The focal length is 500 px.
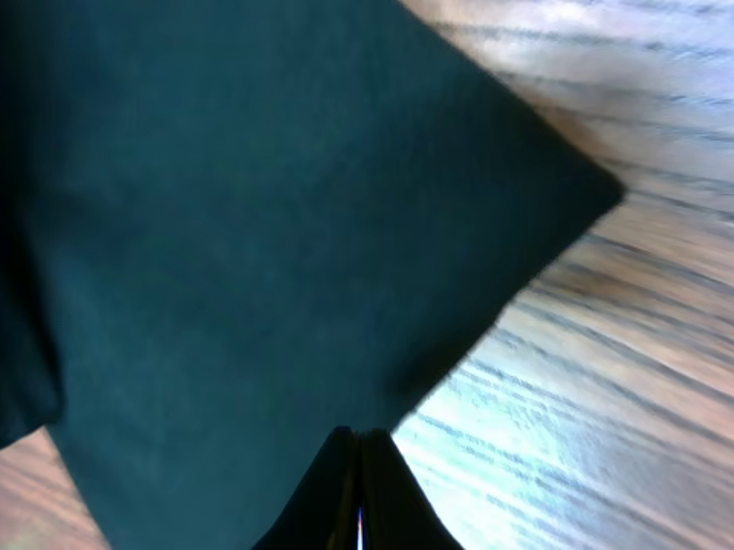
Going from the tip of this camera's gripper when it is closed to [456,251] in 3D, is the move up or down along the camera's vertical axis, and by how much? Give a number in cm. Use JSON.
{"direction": "up", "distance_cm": 4.0}

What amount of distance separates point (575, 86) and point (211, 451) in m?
0.154

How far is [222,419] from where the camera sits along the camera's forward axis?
0.164 meters

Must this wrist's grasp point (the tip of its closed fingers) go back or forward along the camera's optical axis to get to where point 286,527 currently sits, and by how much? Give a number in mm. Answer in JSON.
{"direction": "back", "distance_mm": 37}

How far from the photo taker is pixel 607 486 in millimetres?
128

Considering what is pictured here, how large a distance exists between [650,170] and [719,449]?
0.219 ft

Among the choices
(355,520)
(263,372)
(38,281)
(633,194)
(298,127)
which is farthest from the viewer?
(38,281)

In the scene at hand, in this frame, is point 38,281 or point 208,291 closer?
point 208,291

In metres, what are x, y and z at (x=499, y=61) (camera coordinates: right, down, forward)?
(0.031, -0.050, 0.115)

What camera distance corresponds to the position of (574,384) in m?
0.125

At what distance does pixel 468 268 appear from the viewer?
127 millimetres

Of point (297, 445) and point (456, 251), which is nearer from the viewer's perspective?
point (456, 251)

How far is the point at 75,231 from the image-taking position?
0.170 meters

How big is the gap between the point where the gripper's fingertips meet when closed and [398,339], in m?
0.047

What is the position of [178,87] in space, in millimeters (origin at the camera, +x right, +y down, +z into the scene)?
(-55, -54, 142)

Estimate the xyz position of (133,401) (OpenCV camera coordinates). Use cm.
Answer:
(-8.4, 4.5, 17.6)

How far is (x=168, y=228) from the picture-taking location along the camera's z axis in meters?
0.156

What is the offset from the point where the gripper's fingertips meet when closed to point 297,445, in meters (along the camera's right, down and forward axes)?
(-0.020, 0.020, 0.063)

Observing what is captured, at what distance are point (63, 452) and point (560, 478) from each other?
18.7cm

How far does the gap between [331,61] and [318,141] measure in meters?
0.020

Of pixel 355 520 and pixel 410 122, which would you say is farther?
pixel 410 122

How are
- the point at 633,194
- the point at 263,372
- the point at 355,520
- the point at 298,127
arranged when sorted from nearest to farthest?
1. the point at 355,520
2. the point at 633,194
3. the point at 298,127
4. the point at 263,372

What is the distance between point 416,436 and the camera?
0.147 metres

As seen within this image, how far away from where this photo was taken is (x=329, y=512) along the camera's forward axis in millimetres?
61

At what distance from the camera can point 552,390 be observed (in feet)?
0.418

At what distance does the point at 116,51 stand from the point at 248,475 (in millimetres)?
141
